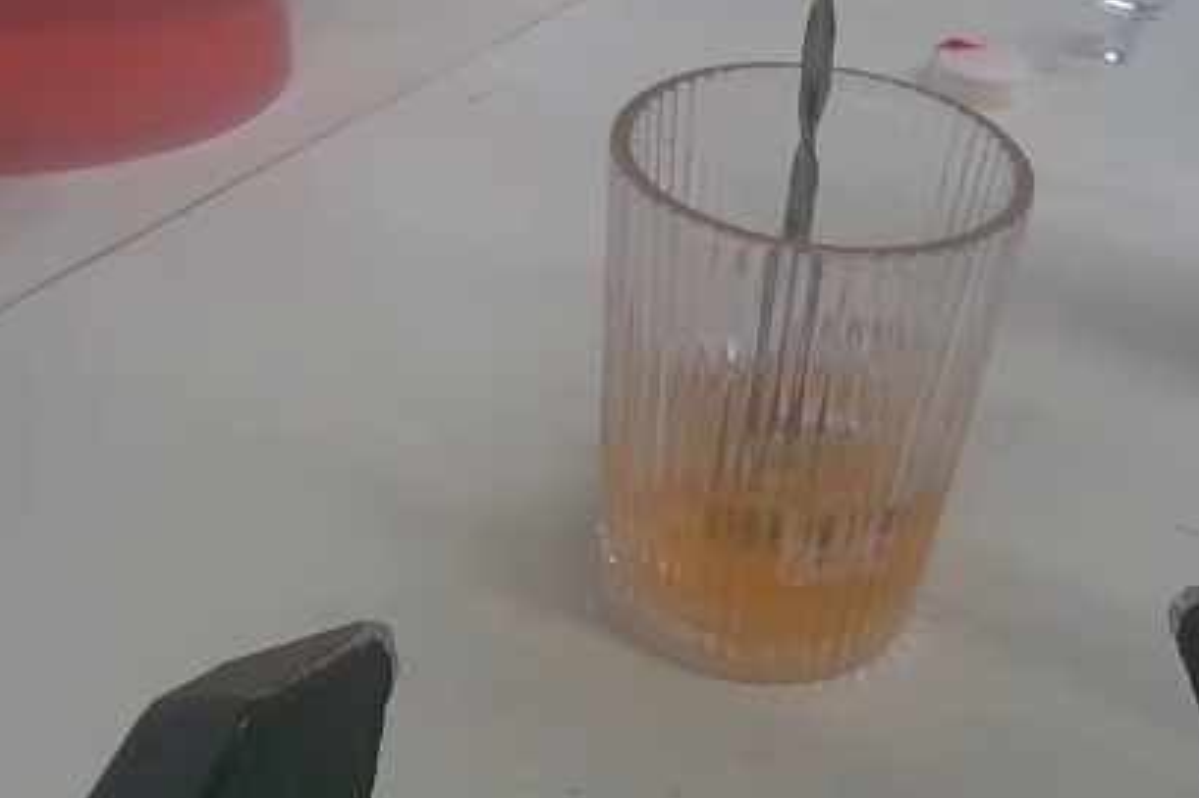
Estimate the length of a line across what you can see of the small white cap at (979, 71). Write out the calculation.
Actual size ≈ 3.6 cm
Edge pixels: (934, 49), (1021, 92)
Size in pixels = √((1021 − 934)² + (92 − 49)²) = 97 px
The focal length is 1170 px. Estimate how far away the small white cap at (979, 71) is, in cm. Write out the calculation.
Distance from the camera = focal length × actual size ÷ size in pixels = 1170 × 3.6 ÷ 97 = 43.4 cm
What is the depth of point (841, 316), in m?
0.165
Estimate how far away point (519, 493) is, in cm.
25.2
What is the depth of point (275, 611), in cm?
22.4
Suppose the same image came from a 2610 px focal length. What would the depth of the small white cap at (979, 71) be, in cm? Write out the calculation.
Distance from the camera = focal length × actual size ÷ size in pixels = 2610 × 3.6 ÷ 97 = 96.9 cm
